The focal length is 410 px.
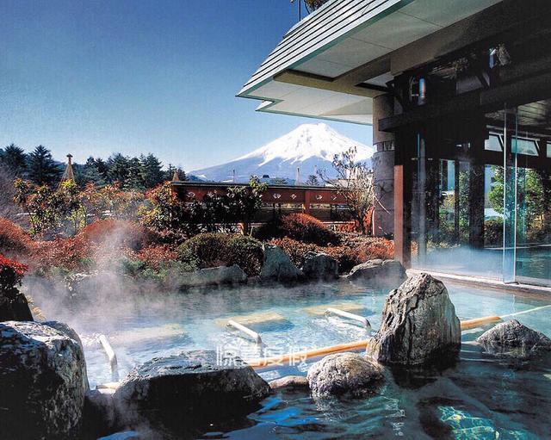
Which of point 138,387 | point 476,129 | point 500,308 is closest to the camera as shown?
point 138,387

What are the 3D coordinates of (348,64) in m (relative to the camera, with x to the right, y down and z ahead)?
(1.60, -3.43, 9.03)

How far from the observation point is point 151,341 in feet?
15.4

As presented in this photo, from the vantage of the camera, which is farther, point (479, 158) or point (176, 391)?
point (479, 158)

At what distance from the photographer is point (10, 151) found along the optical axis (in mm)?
25562

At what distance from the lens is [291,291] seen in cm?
755

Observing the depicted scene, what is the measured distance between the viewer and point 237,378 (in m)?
3.08

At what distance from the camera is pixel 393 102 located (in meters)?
11.1

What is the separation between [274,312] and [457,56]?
5.51 meters

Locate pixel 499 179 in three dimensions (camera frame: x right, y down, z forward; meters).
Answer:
(3.70, -0.67, 6.77)

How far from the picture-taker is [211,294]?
23.7 feet

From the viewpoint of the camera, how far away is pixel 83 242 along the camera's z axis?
820 cm

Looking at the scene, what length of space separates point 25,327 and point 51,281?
429 centimetres

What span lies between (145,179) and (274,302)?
2360 cm

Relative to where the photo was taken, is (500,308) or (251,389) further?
(500,308)

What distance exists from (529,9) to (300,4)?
7.43 metres

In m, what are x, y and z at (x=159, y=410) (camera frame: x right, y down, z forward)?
(-0.81, 1.33, 2.88)

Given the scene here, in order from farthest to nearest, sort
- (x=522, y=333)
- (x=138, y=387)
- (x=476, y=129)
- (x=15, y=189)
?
1. (x=15, y=189)
2. (x=476, y=129)
3. (x=522, y=333)
4. (x=138, y=387)

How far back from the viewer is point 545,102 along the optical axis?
237 inches

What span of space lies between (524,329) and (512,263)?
2.78 meters

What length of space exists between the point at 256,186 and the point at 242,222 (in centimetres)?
109

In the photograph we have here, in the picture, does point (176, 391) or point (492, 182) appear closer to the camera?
point (176, 391)

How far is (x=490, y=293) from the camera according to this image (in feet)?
21.7
